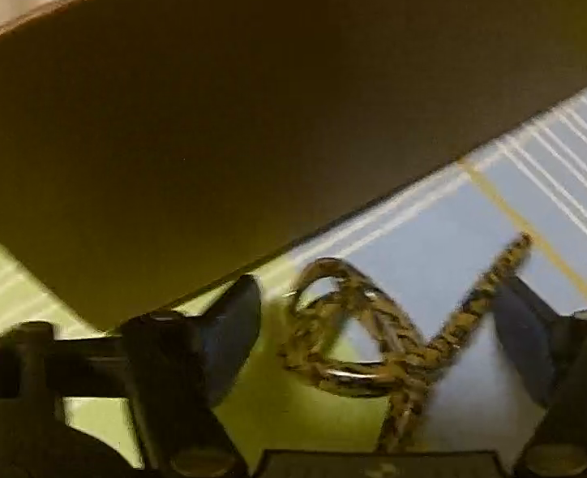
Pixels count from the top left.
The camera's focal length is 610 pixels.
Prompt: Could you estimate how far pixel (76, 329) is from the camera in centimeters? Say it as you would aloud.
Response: nineteen centimetres

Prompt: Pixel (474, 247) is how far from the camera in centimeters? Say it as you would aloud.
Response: nineteen centimetres

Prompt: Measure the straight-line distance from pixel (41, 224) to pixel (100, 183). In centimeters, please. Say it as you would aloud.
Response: two centimetres

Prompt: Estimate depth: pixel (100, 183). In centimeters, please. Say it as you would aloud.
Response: thirteen centimetres

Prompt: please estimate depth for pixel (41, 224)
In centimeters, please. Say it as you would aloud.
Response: thirteen centimetres

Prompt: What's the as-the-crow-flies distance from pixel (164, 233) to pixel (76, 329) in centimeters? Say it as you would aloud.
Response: six centimetres

